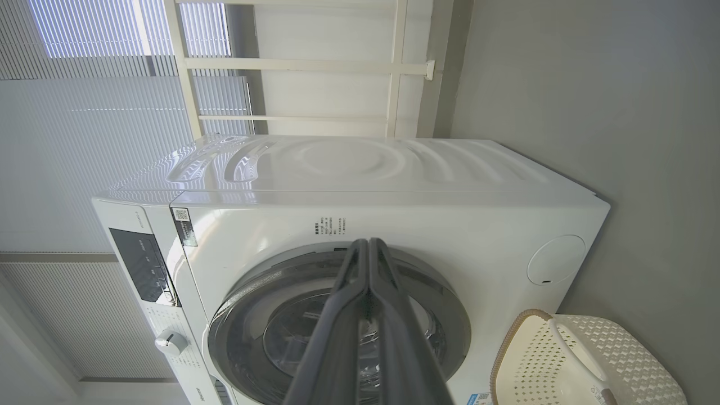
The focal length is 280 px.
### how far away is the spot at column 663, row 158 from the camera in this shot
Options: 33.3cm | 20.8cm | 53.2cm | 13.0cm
33.3cm

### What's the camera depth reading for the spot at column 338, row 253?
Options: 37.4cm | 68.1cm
37.4cm

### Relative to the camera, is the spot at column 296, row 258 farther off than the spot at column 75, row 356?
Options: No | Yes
No

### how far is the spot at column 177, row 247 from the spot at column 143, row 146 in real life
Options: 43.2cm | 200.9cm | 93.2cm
93.2cm

